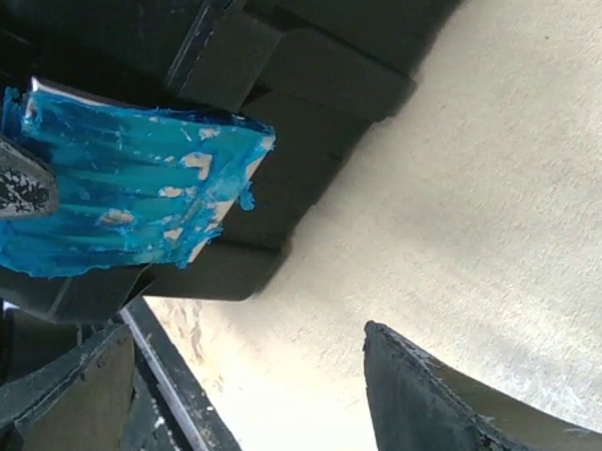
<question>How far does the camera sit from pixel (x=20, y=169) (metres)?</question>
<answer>about 0.141 meters</answer>
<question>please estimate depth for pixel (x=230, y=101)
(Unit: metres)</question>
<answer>about 0.176 meters</answer>
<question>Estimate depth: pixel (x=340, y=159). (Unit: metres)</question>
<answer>about 0.255 meters</answer>
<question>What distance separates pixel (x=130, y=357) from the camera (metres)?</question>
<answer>about 0.138 meters</answer>
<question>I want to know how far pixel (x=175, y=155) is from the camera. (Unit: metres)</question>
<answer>about 0.163 meters</answer>
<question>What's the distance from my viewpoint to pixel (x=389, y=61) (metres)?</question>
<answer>about 0.217 meters</answer>
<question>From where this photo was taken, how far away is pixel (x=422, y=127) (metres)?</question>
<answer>about 0.240 meters</answer>
